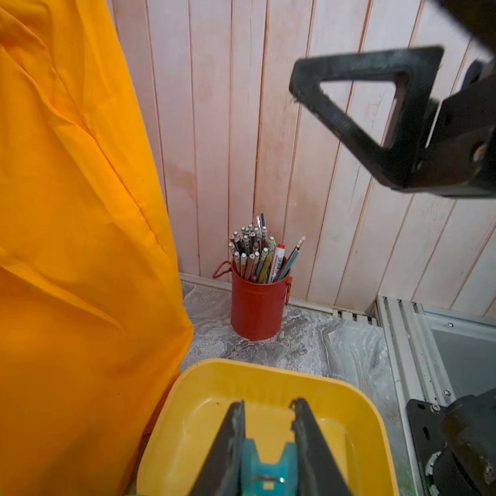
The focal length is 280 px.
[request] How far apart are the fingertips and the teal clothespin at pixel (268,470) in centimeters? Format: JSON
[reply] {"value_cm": 2.2}
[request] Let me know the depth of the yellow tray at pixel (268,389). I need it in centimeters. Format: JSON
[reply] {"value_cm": 36.5}
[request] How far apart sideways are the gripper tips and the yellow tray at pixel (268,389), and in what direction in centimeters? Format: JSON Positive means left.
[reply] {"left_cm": 0.1}
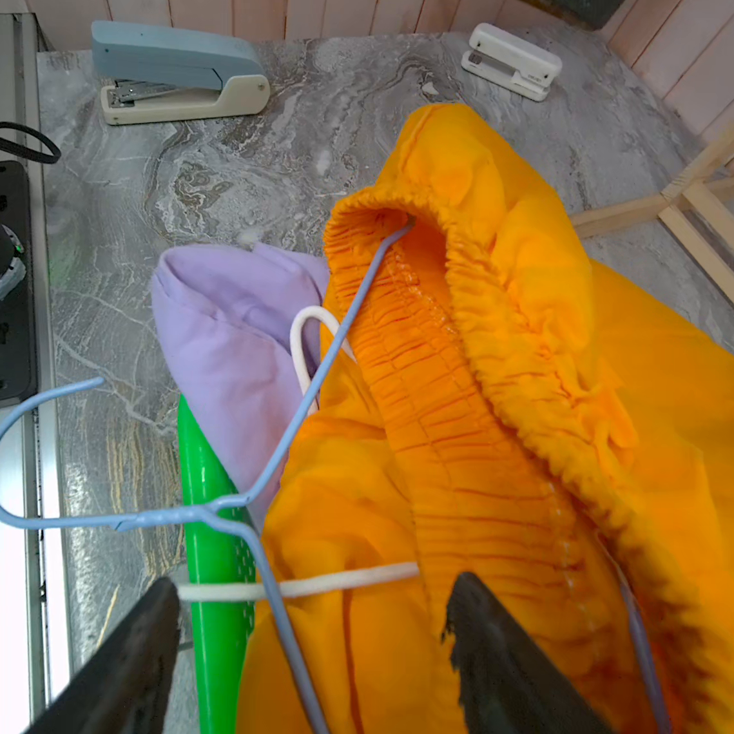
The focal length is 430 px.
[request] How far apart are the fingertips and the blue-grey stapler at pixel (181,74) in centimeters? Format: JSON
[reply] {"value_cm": 41.4}
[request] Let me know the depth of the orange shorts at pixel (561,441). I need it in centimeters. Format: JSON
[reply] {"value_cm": 14.1}
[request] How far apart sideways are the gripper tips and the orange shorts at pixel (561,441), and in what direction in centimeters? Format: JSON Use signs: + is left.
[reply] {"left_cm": -7.8}
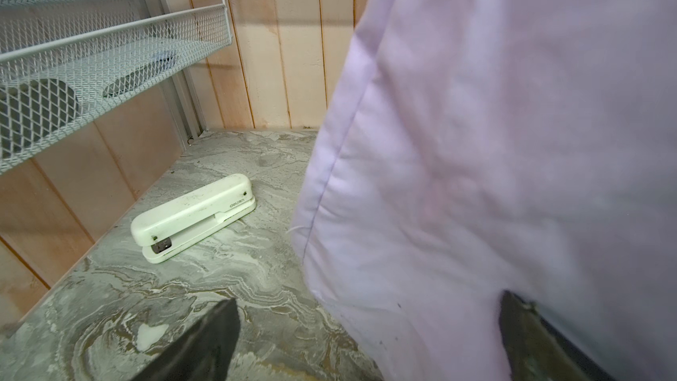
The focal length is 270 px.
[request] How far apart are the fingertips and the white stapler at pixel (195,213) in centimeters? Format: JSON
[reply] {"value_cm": 23.2}
